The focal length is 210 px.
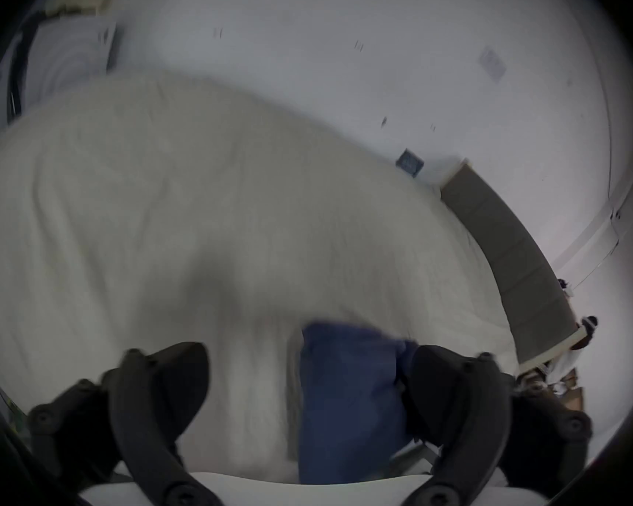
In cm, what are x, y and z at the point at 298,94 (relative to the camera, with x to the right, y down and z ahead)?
(-8.6, -77.7, 83.4)

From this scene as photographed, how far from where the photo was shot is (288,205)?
0.355 metres

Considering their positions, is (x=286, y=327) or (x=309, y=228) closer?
(x=286, y=327)

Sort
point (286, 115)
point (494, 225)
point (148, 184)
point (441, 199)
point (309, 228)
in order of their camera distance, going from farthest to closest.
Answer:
point (441, 199), point (494, 225), point (286, 115), point (309, 228), point (148, 184)

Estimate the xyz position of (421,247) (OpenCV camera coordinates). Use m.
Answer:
(0.296, -0.014, 0.542)

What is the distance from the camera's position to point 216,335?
18.1 cm

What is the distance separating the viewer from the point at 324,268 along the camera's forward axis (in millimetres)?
310

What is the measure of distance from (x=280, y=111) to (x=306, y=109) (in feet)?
0.866

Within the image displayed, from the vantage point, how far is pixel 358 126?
0.977 meters

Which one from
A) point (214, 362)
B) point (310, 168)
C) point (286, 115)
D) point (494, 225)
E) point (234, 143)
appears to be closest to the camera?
point (214, 362)

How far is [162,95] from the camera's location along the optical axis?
0.382m

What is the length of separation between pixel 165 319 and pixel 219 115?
0.533m

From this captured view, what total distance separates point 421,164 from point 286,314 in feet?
4.331

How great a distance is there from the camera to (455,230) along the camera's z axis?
868 millimetres

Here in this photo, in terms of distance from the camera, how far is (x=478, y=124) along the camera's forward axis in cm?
90.1

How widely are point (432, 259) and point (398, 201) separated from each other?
23.4 centimetres

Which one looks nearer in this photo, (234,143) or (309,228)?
(309,228)

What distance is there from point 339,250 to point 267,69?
976 mm

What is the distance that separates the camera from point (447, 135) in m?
0.990

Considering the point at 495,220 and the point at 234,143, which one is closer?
the point at 234,143

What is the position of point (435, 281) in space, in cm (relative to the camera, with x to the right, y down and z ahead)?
(30.4, 7.4, 47.9)

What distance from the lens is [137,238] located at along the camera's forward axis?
0.599ft

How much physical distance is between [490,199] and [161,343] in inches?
52.08
